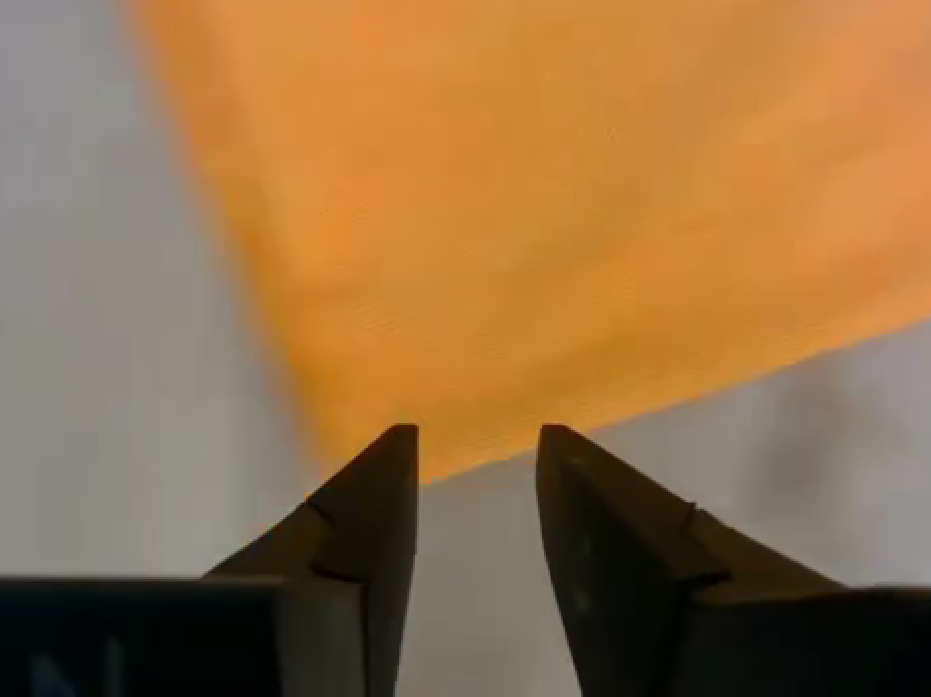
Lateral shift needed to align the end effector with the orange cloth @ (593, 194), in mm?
34 millimeters right, approximately.

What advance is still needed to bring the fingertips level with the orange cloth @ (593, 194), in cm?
Looks like 6.9 centimeters.

